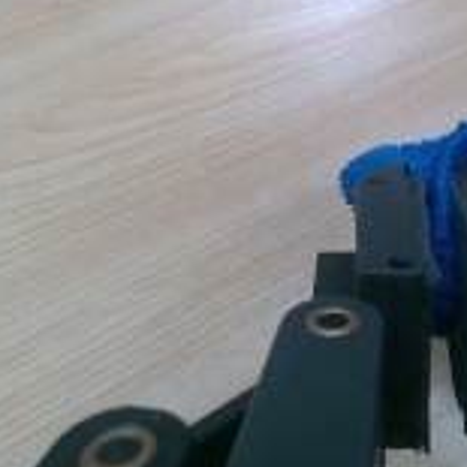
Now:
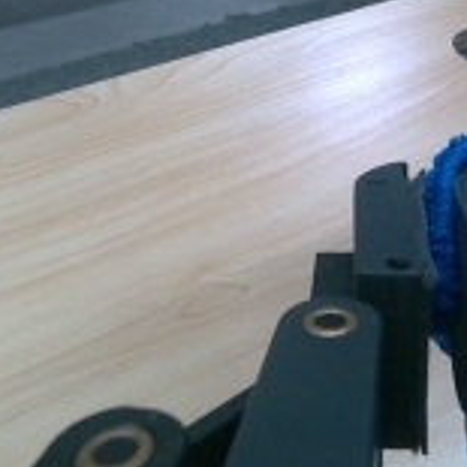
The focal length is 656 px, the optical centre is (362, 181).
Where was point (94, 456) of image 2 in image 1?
on the gripper
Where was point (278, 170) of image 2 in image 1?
out of view
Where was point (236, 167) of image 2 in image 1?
out of view
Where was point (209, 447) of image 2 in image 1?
on the gripper
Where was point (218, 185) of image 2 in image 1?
out of view
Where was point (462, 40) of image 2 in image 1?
out of view
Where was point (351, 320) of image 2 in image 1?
on the gripper
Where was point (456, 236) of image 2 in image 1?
on the gripper
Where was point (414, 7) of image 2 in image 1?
out of view
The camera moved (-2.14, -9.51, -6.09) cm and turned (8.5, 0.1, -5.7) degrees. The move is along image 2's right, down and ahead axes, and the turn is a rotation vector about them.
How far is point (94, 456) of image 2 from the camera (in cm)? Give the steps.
Same point in image 1: it moves with the camera, so can't triangulate
Estimated depth ~ 5.6 cm
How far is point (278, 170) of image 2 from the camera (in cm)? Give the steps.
Same point in image 1: out of view, so can't triangulate
Estimated depth ~ 35.7 cm
